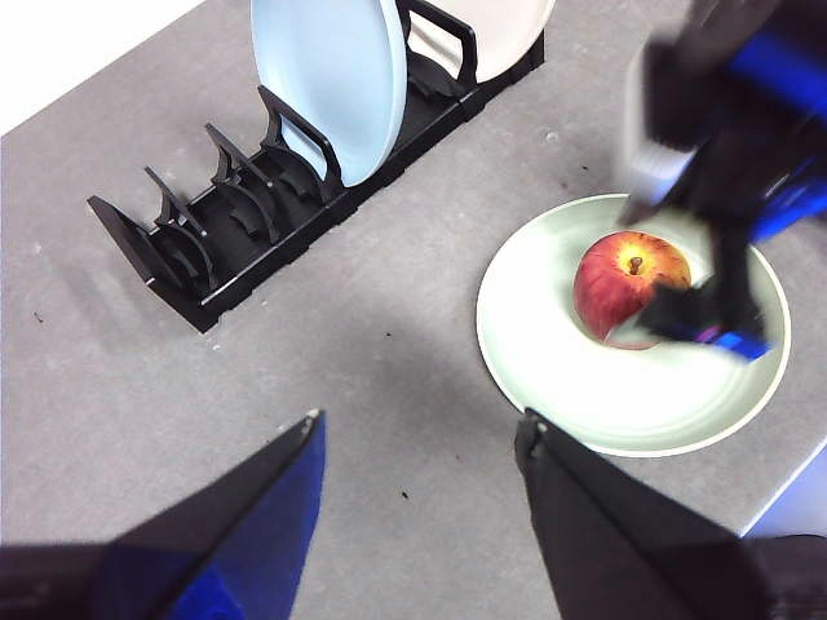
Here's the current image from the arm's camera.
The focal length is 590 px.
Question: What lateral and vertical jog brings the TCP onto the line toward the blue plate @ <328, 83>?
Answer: Left 8.1 cm and up 7.8 cm.

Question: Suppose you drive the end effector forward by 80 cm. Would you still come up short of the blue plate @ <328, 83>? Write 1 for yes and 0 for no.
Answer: 0

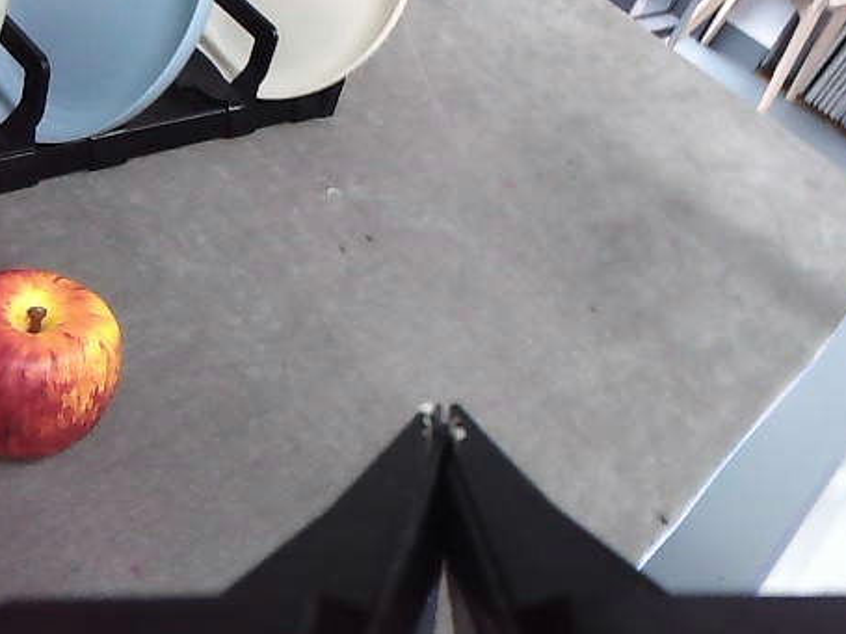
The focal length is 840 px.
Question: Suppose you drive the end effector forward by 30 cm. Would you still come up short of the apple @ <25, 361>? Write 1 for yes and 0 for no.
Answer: 0

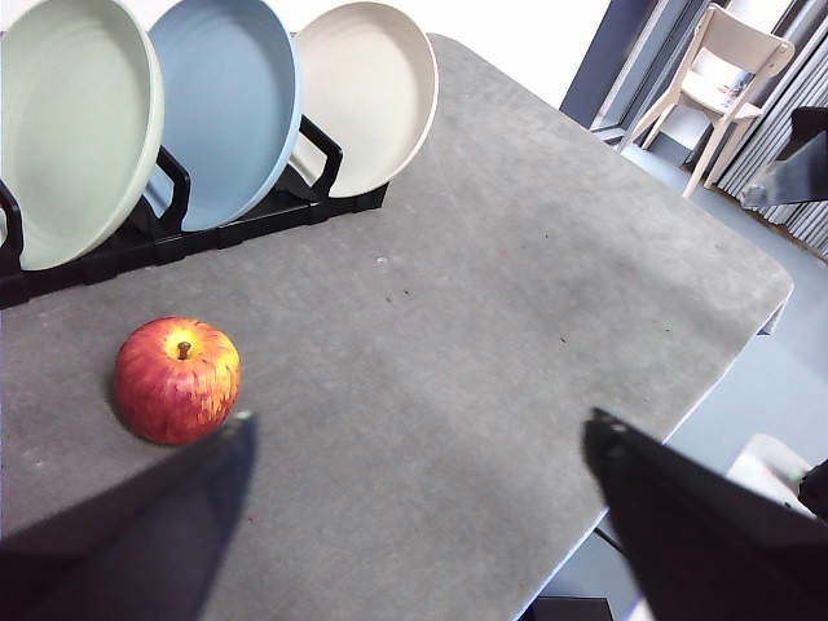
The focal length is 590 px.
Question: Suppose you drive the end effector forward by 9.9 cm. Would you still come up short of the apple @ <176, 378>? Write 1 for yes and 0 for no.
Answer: 1

